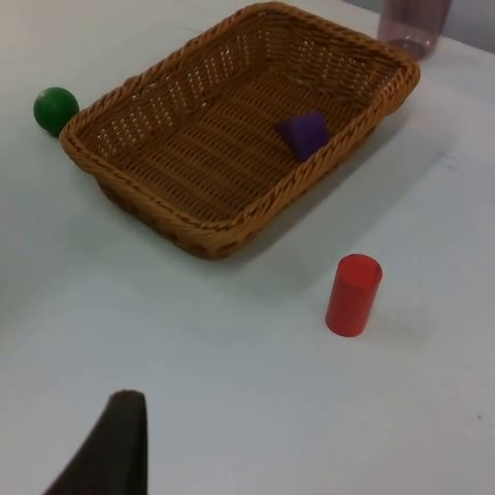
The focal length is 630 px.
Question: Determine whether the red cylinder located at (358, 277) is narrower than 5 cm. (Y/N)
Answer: Y

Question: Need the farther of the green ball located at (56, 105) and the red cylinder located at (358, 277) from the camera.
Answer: The green ball

